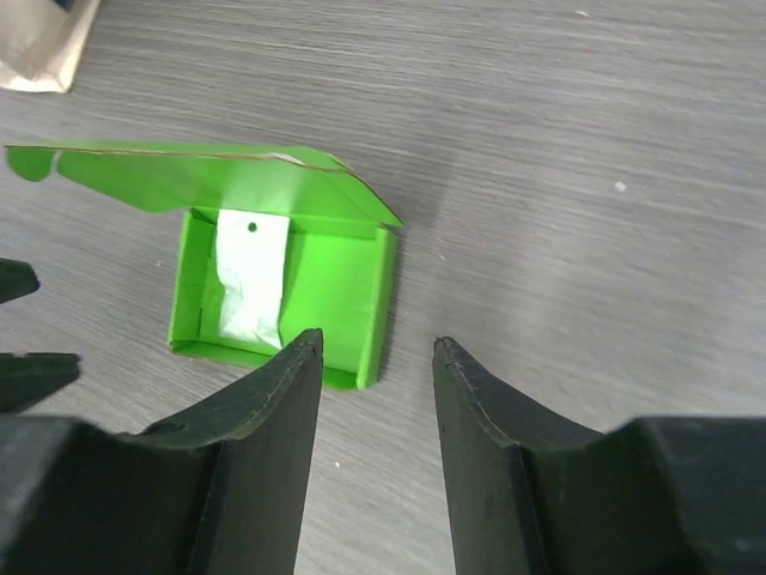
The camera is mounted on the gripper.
1. Gust hitting the white paper slip on its centre-facing side: would it move right or left in the photo?
left
2. Seen from the wrist camera, if the gripper carried a box over to the white paper slip, which way would the gripper move, left or right?
left
